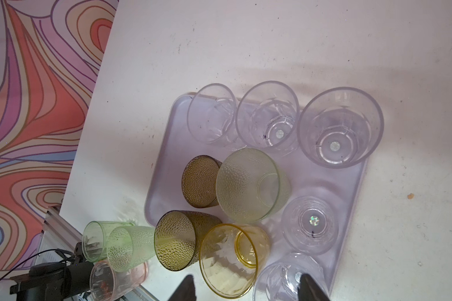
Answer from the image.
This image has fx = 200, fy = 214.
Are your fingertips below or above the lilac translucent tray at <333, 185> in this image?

Below.

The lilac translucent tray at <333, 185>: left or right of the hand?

Right.

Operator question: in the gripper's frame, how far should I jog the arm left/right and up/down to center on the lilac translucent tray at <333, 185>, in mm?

Right by 133 millimetres, then down by 54 millimetres.

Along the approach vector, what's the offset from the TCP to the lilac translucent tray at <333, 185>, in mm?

Approximately 181 millimetres.

